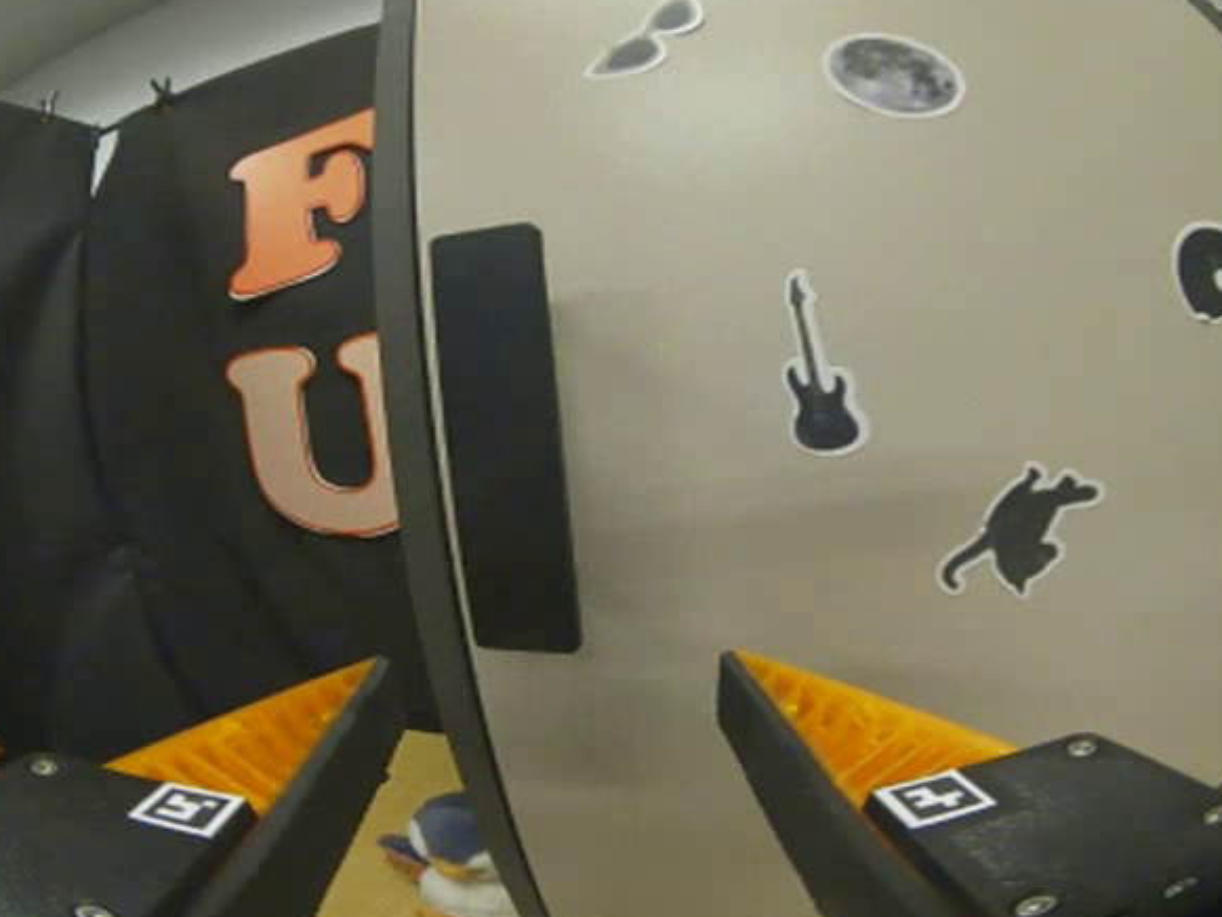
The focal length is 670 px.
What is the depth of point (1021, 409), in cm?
15.7
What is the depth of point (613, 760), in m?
0.19
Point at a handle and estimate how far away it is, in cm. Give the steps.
Location: (503, 436)
Opposite edges: (446, 448), (561, 437)
Apparent size = sqrt((561 - 446)**2 + (448 - 437)**2) = 116 px
True size ~ 3.3 cm
Distance = focal length * true size / apparent size = 670 * 3.3 / 116 = 19.1 cm
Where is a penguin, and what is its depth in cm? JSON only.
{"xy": [457, 878], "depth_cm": 36.6}
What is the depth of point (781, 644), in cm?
17.5
